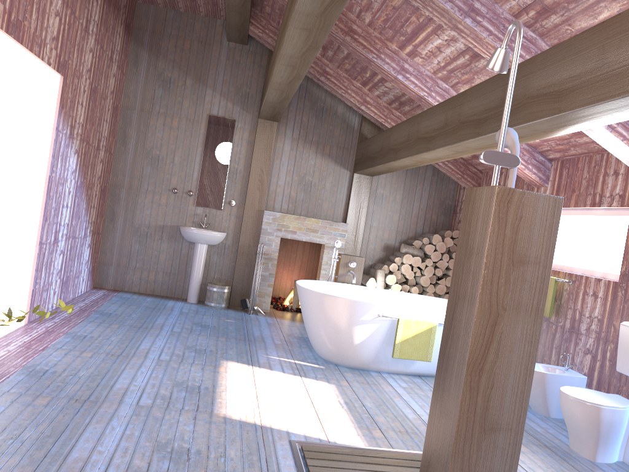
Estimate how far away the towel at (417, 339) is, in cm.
473.9
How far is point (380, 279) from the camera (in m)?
6.987
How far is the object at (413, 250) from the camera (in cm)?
716.1
